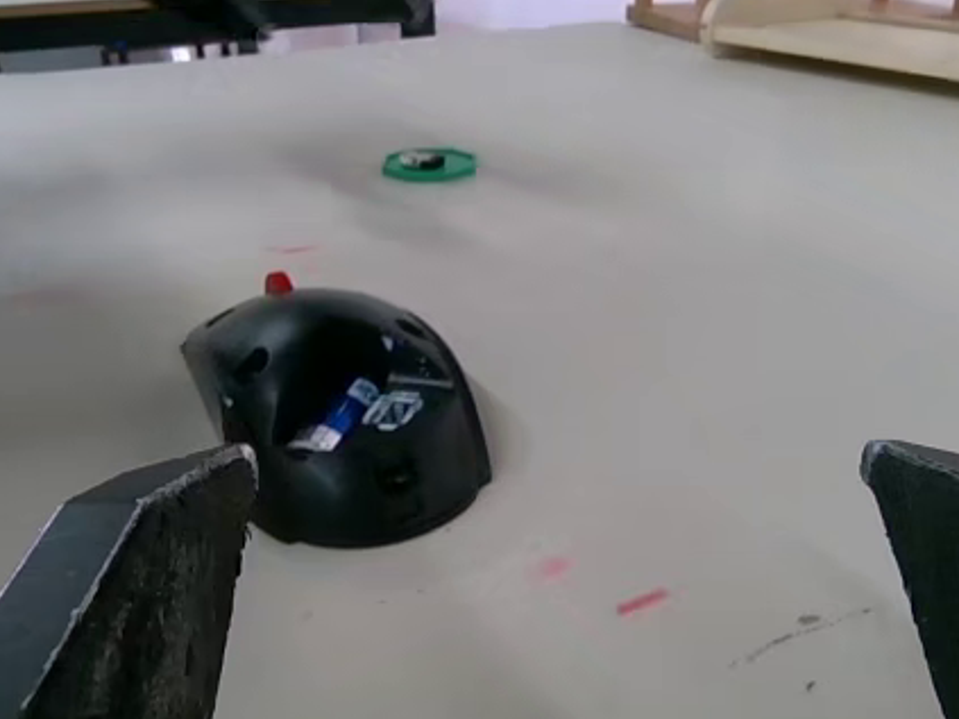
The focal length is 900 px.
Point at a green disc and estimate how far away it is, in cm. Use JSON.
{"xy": [427, 162], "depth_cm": 44.6}
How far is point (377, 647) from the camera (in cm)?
17.0
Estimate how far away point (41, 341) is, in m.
0.289
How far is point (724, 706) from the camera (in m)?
0.156
